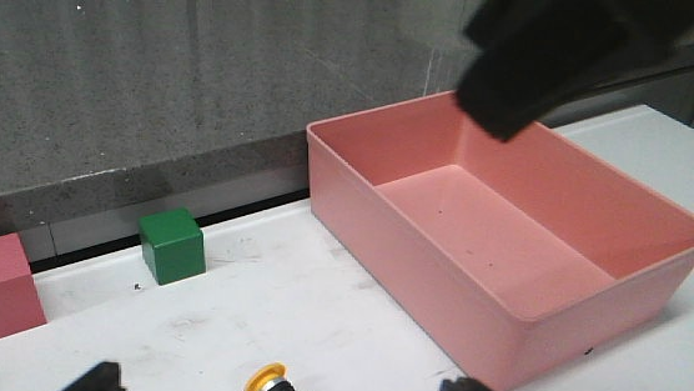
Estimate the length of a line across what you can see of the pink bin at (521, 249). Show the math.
Real span ~ 35.0 cm
Edge pixels: (307, 132), (633, 325)
Span in pixels = sqrt((633 - 307)**2 + (325 - 132)**2) = 379 px
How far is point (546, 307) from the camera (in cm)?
58.0
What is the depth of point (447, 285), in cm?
49.4
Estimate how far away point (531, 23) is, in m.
0.212
